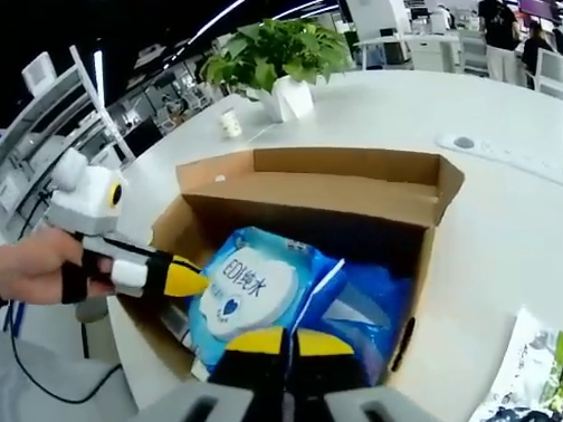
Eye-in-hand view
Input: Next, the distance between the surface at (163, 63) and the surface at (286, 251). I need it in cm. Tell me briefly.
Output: ~662.5 centimeters
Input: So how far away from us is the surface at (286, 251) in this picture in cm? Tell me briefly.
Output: Roughly 15.5 centimeters.
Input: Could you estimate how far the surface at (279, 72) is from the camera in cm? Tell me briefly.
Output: About 49.3 centimeters.
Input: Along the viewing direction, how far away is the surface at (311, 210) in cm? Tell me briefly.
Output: Looks like 18.4 centimeters.
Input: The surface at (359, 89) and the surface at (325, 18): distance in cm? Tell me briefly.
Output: ~575.9 centimeters
